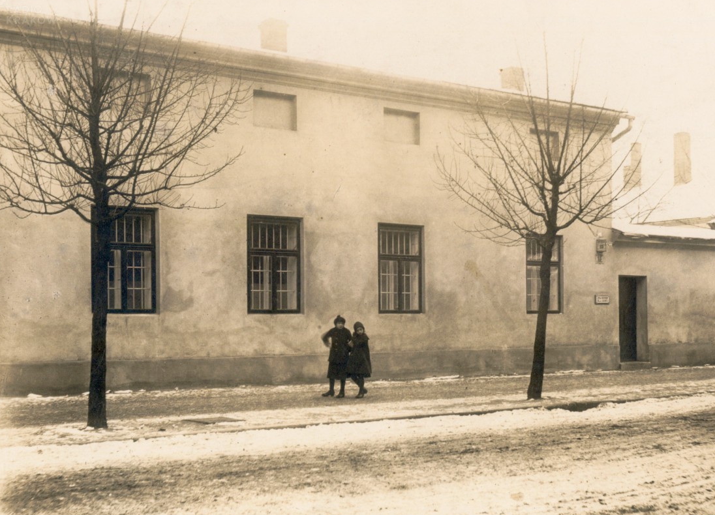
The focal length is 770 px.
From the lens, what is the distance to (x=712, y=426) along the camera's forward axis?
33.4ft

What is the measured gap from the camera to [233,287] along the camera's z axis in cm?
1471

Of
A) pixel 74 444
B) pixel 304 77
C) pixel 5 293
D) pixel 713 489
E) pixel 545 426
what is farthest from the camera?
pixel 304 77

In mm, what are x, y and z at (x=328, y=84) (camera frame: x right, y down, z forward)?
(-596, -3557, 15823)

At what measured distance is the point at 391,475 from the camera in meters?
7.04

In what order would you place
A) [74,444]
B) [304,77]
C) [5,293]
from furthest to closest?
[304,77] → [5,293] → [74,444]

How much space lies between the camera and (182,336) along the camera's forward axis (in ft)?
46.3

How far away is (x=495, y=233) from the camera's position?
58.8 ft

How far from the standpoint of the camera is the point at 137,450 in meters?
8.13

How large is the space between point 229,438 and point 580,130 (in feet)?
43.5

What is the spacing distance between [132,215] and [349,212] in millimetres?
4460

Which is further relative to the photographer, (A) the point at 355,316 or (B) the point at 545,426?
(A) the point at 355,316

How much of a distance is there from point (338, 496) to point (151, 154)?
502 centimetres

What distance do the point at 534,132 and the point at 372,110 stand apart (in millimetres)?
3933

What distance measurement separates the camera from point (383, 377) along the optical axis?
16.2m

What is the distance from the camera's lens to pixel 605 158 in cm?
1950

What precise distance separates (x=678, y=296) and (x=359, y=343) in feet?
38.7

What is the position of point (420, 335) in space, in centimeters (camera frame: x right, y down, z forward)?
(137, 170, 1674)

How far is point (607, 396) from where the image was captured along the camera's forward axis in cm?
1318

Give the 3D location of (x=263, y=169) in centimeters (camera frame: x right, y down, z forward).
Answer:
(-184, -173, 1505)

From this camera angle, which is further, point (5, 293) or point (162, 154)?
point (5, 293)

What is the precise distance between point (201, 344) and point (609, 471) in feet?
28.8

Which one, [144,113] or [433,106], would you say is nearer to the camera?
[144,113]
